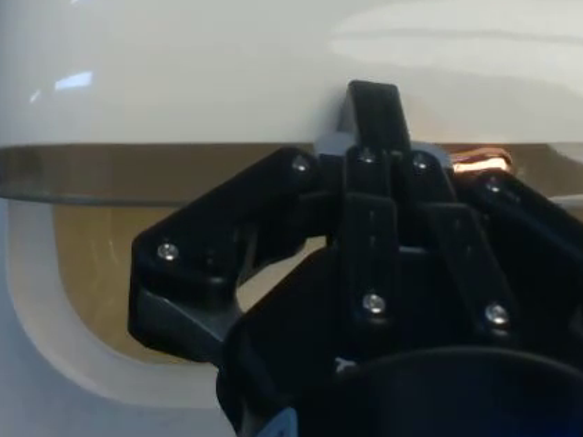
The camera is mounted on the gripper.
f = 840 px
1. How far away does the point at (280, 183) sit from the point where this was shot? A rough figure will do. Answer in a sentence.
In this image, the depth of the point at (280, 183) is roughly 0.17 metres.
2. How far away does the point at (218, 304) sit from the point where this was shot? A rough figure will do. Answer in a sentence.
In this image, the depth of the point at (218, 304) is roughly 0.15 metres.
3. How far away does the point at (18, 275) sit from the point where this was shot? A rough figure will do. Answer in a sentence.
In this image, the depth of the point at (18, 275) is roughly 0.38 metres.
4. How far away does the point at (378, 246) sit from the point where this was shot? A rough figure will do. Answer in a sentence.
In this image, the depth of the point at (378, 246) is roughly 0.15 metres.
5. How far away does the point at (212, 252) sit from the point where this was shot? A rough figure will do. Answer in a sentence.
In this image, the depth of the point at (212, 252) is roughly 0.16 metres.
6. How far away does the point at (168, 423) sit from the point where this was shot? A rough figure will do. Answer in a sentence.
In this image, the depth of the point at (168, 423) is roughly 0.52 metres.
